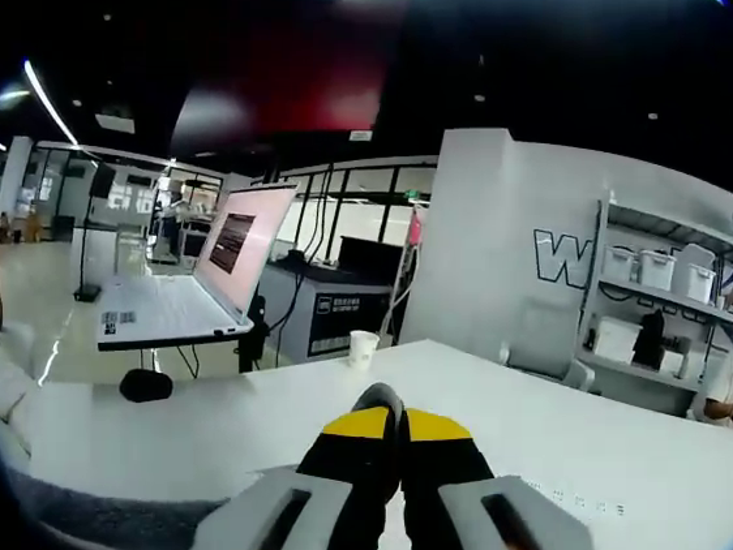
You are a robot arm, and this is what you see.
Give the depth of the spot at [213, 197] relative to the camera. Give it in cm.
504.9cm
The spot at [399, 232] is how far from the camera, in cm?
372.1cm
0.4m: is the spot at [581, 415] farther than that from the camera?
yes
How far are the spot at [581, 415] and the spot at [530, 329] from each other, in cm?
123.9cm
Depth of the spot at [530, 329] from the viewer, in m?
1.591m
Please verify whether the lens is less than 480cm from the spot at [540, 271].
yes
